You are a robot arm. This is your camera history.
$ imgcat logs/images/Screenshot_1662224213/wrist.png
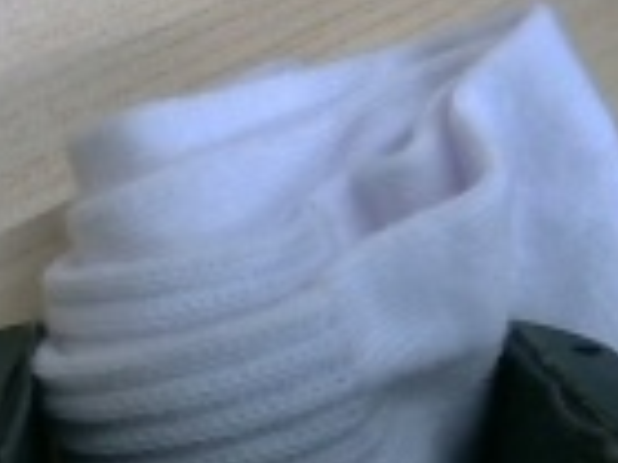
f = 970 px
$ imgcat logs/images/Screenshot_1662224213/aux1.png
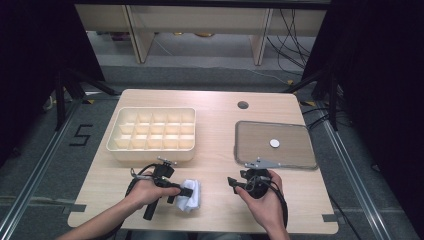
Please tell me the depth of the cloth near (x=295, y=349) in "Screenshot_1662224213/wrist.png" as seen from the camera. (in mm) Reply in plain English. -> Relative to the camera, the cloth near (x=295, y=349) in "Screenshot_1662224213/wrist.png" sits at a depth of 78 millimeters.
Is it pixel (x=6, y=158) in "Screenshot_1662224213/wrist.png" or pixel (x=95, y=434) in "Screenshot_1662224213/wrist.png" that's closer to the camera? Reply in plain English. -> Comparing pixel (x=6, y=158) in "Screenshot_1662224213/wrist.png" with pixel (x=95, y=434) in "Screenshot_1662224213/wrist.png", the nearer to the camera is pixel (x=95, y=434) in "Screenshot_1662224213/wrist.png".
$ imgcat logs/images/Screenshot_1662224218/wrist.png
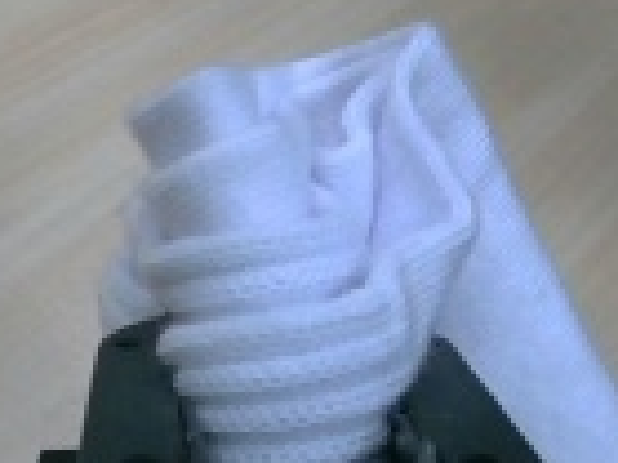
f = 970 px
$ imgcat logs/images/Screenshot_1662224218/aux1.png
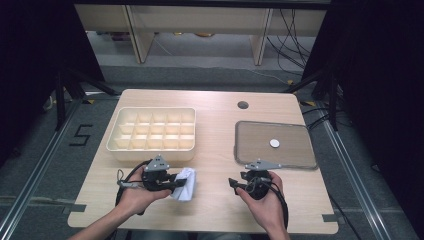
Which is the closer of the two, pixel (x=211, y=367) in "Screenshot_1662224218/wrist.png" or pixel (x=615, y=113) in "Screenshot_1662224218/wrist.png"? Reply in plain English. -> For pixel (x=211, y=367) in "Screenshot_1662224218/wrist.png" versus pixel (x=615, y=113) in "Screenshot_1662224218/wrist.png", closer to the camera is pixel (x=211, y=367) in "Screenshot_1662224218/wrist.png".
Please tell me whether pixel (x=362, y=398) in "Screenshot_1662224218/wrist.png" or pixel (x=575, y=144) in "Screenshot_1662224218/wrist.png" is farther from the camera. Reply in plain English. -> In terms of distance to the camera, between pixel (x=362, y=398) in "Screenshot_1662224218/wrist.png" and pixel (x=575, y=144) in "Screenshot_1662224218/wrist.png" the larger belongs to pixel (x=575, y=144) in "Screenshot_1662224218/wrist.png".
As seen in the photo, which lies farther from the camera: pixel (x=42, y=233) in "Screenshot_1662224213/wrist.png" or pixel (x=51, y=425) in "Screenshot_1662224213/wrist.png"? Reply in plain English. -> Between pixel (x=42, y=233) in "Screenshot_1662224213/wrist.png" and pixel (x=51, y=425) in "Screenshot_1662224213/wrist.png", the greater distance from the camera belongs to pixel (x=42, y=233) in "Screenshot_1662224213/wrist.png".
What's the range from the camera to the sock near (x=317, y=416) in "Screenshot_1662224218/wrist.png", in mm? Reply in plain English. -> The image puts the sock near (x=317, y=416) in "Screenshot_1662224218/wrist.png" at a depth of 86 millimeters.
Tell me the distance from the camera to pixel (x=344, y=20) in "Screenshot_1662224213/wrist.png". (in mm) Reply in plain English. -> From the lens, pixel (x=344, y=20) in "Screenshot_1662224213/wrist.png" is about 147 millimeters away.
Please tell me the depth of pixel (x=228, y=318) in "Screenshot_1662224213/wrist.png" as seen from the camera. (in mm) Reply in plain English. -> The distance from the camera to pixel (x=228, y=318) in "Screenshot_1662224213/wrist.png" is 79 millimeters.
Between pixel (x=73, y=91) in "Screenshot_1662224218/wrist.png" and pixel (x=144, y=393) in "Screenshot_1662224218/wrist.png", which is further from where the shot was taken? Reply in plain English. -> Of pixel (x=144, y=393) in "Screenshot_1662224218/wrist.png" and pixel (x=73, y=91) in "Screenshot_1662224218/wrist.png", the one with the larger depth is pixel (x=73, y=91) in "Screenshot_1662224218/wrist.png".
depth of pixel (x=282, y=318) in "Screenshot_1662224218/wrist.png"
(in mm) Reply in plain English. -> The depth of pixel (x=282, y=318) in "Screenshot_1662224218/wrist.png" is 87 millimeters.
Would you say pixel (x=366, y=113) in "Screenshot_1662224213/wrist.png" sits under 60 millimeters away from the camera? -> No
